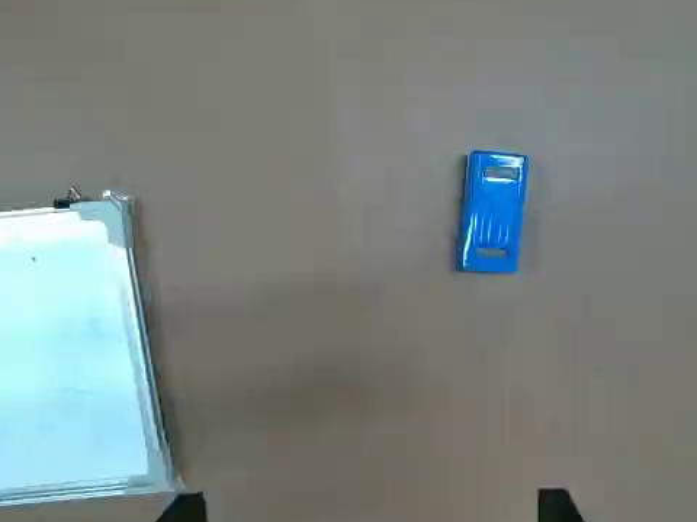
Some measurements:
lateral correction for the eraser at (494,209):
Right.
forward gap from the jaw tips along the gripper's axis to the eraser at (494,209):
0.367 meters.
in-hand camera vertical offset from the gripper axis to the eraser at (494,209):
0.092 meters up.
